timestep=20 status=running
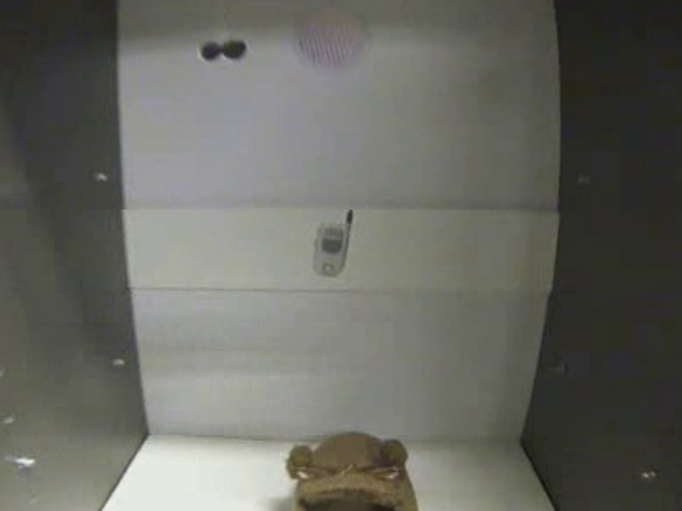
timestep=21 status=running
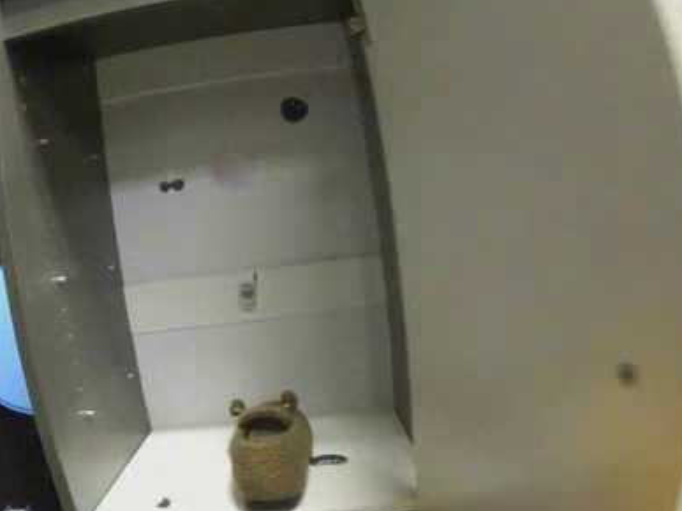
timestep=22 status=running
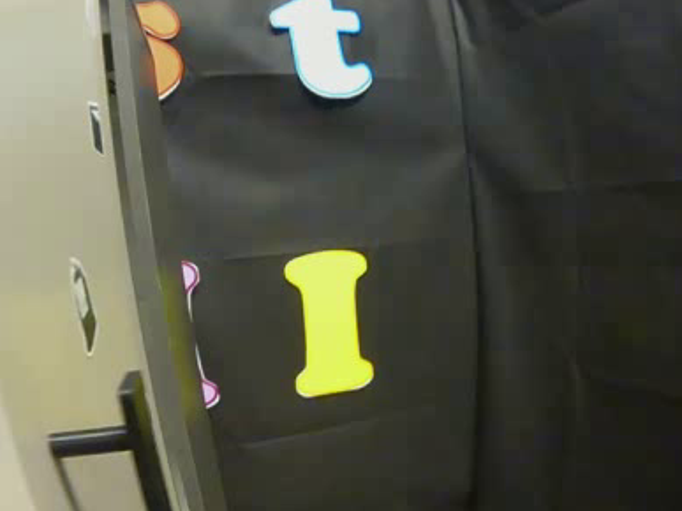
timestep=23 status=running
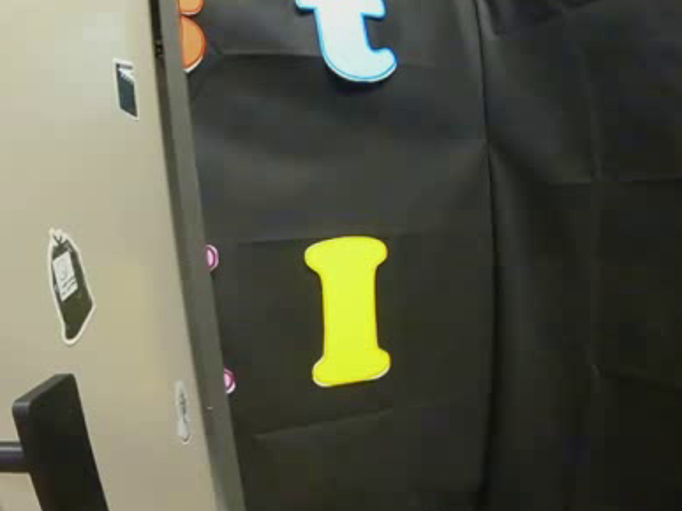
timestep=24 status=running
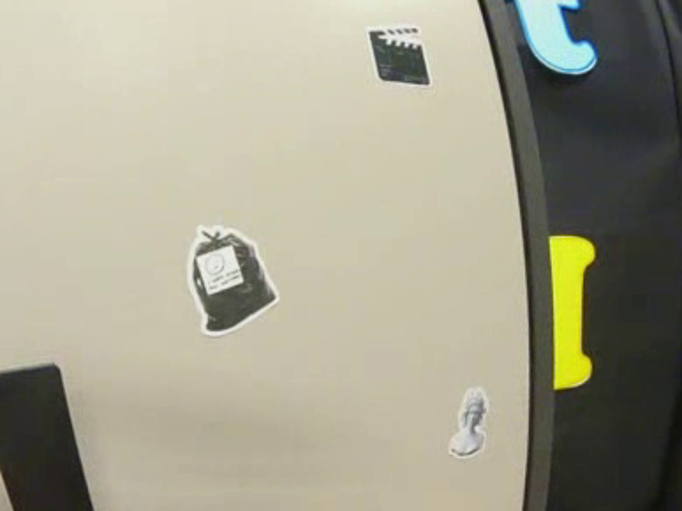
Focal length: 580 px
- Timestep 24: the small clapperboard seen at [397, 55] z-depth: 34 centimeters.
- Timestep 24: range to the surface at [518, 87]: 39 centimeters.
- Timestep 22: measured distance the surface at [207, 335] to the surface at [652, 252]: 80 centimeters.
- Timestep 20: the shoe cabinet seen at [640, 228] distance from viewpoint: 31 centimeters.
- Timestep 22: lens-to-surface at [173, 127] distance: 103 centimeters.
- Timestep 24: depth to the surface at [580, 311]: 99 centimeters.
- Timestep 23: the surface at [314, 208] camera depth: 107 centimeters.
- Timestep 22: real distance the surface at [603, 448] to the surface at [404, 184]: 70 centimeters.
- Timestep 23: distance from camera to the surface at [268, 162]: 103 centimeters.
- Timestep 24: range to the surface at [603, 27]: 101 centimeters.
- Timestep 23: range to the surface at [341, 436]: 109 centimeters.
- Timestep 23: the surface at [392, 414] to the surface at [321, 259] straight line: 39 centimeters.
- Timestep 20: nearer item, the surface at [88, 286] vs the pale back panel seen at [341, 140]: The surface at [88, 286].
